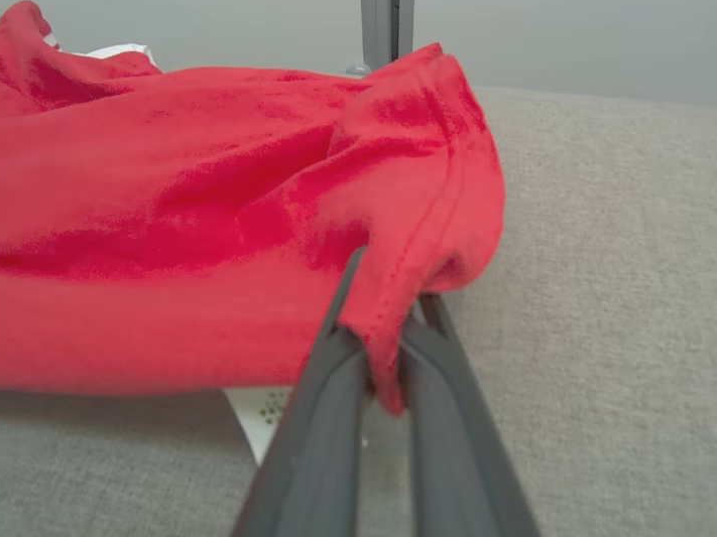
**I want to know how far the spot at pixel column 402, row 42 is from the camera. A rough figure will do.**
58 cm

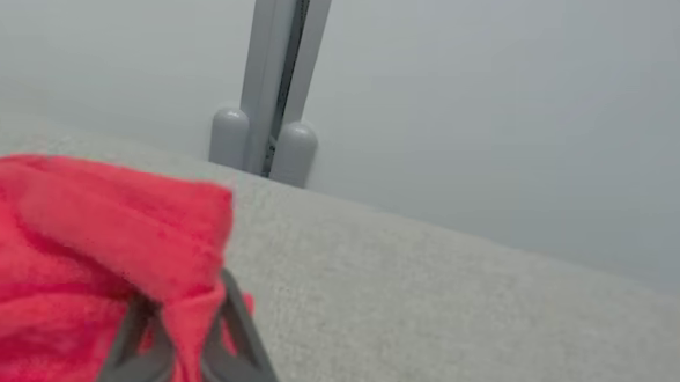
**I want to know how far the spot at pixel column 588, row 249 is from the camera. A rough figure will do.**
61 cm

